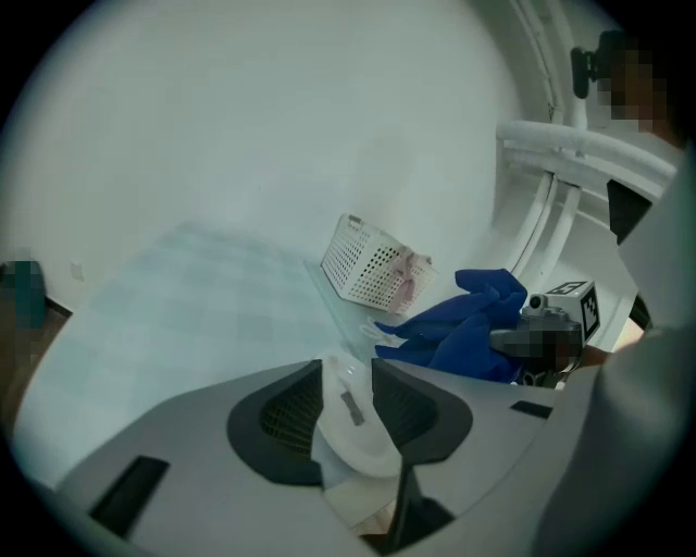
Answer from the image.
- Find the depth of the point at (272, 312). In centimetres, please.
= 26.5
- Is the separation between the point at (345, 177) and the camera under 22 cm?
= No
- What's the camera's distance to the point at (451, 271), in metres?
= 1.035
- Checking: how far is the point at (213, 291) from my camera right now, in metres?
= 0.225
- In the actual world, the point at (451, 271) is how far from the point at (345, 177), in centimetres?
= 95.1
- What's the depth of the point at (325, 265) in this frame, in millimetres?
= 578
